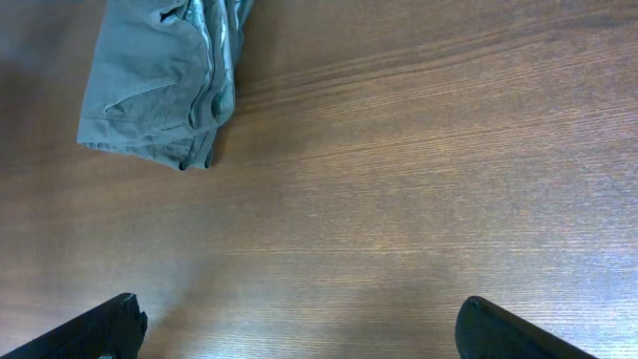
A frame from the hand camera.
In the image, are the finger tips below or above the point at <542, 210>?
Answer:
Below.
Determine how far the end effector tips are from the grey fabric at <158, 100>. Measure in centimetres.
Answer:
41.8 cm.
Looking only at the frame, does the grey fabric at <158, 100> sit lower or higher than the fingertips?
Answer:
Higher.
